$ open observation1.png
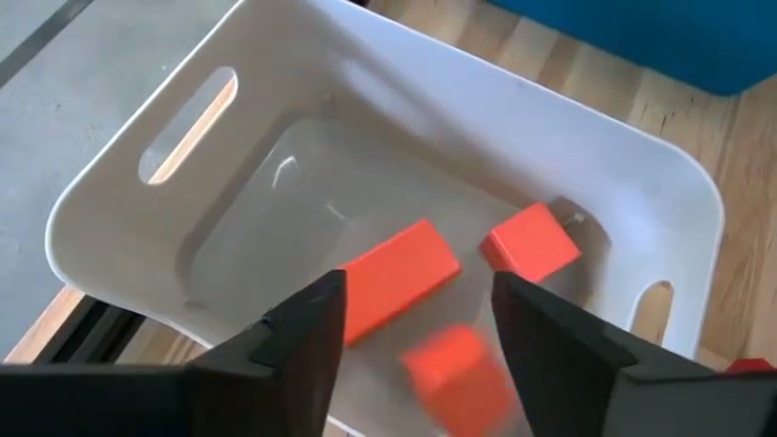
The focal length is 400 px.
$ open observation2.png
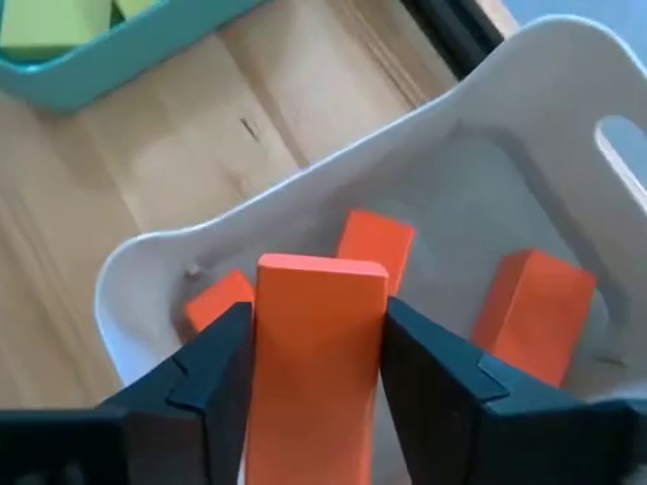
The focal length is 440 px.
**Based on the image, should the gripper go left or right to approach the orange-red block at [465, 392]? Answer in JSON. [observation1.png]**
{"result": "right"}

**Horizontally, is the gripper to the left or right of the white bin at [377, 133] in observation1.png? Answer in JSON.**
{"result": "right"}

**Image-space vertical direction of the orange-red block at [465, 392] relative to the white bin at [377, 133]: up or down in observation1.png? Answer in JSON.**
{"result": "down"}

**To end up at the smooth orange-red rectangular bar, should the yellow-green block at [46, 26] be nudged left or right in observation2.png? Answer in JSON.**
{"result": "right"}

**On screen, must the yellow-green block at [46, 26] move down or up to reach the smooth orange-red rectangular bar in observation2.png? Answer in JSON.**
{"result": "down"}

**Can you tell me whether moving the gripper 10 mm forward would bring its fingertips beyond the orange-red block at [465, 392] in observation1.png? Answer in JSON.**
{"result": false}

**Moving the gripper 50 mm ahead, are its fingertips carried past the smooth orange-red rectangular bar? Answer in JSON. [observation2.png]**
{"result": false}

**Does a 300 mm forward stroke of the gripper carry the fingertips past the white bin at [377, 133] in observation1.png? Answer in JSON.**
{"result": true}

